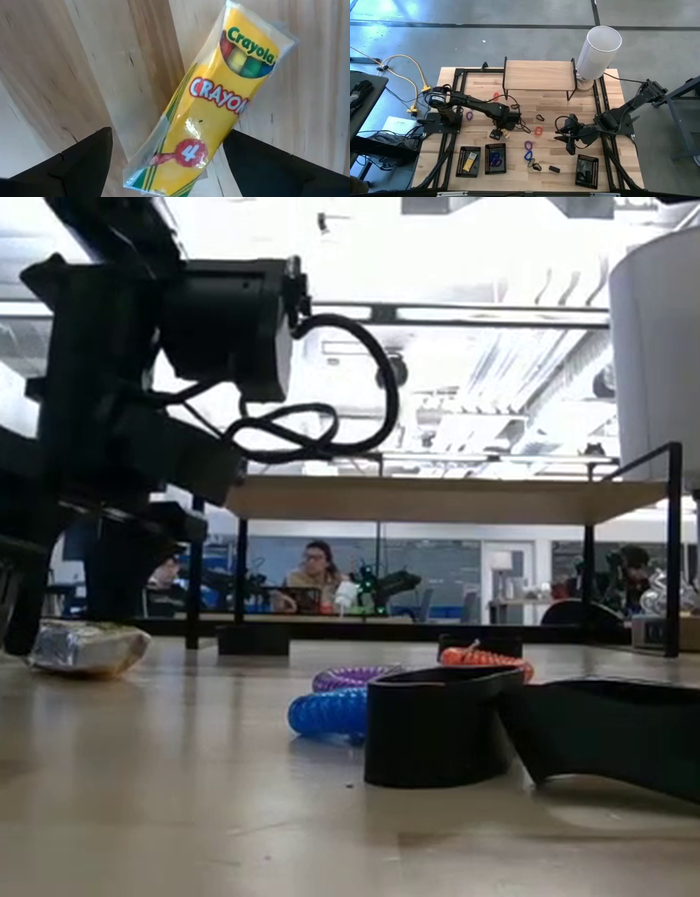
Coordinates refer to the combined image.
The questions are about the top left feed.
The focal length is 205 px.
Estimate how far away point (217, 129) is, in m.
0.087
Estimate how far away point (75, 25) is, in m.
0.093
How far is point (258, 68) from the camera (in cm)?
8.1
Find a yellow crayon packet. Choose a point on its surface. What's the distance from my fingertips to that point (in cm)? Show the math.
Where the fingertips would meet: at (168, 141), depth: about 11.0 cm
Yellow crayon packet: at (211, 110), depth: about 8.4 cm
Forward = object depth - fingertip depth = 8.4 - 11.0 = -2.6 cm
Right of the fingertips: about 1.5 cm
Down from the fingertips: about -1.7 cm
Straight-line distance = sqrt(forward^2 + right^2 + down^2) = sqrt((-2.6)^2 + 1.5^2 + (-1.7)^2) = 3.4 cm
